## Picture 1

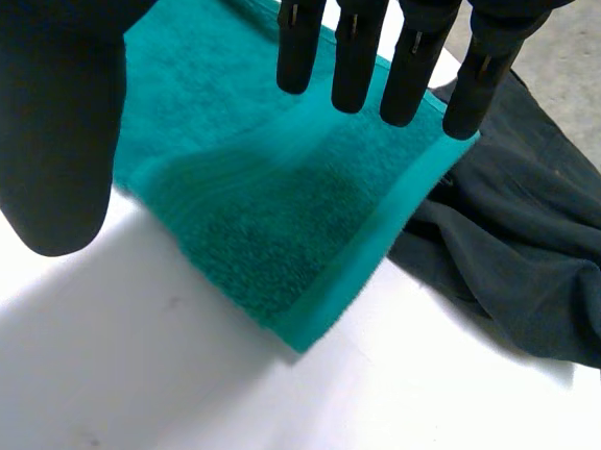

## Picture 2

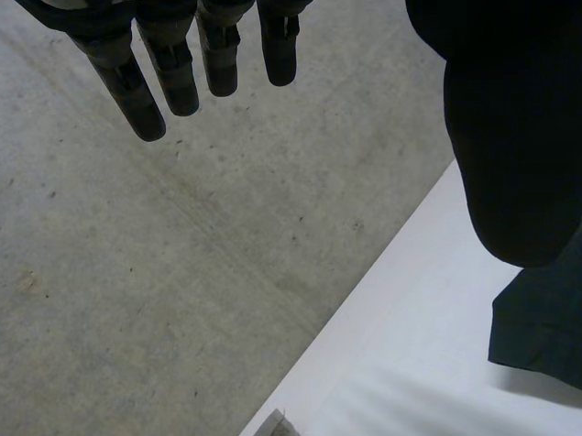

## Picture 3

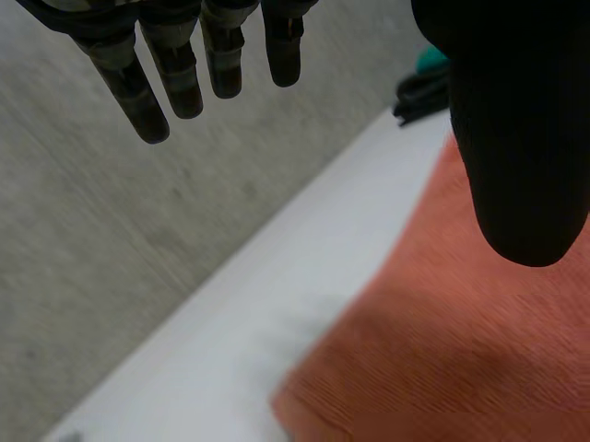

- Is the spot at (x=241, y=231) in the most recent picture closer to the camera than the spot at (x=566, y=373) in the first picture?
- No
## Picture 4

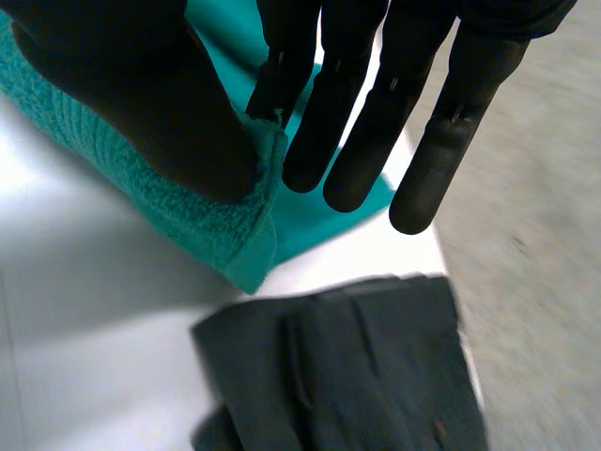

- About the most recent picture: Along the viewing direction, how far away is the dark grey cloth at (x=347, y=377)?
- 8.9 inches
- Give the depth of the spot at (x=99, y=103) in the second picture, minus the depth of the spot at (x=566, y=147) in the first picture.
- 9.4 inches
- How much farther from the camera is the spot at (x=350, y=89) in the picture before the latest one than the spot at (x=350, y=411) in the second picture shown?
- 17.6 inches
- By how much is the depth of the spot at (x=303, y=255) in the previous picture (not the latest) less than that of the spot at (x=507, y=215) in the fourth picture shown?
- 3.6 inches
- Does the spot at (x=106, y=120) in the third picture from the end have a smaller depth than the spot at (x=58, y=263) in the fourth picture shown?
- No
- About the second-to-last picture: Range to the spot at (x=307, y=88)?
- 30.9 inches
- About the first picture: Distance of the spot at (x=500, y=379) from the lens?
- 9.9 inches
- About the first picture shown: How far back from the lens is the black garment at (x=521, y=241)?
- 10.0 inches
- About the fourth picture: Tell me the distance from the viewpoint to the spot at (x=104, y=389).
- 6.8 inches
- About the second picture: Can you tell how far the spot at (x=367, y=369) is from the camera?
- 17.3 inches
